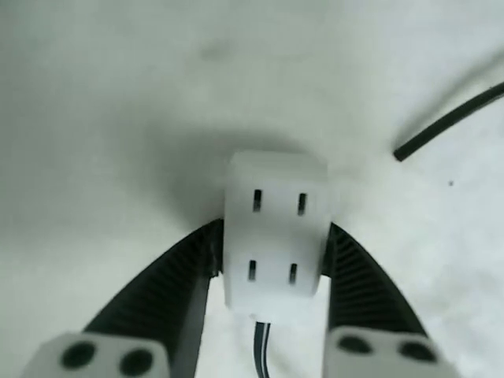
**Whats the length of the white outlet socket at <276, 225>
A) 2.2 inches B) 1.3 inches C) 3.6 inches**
A)

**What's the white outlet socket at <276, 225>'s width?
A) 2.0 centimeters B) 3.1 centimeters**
B)

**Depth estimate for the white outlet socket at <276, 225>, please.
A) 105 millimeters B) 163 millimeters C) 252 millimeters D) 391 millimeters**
A)

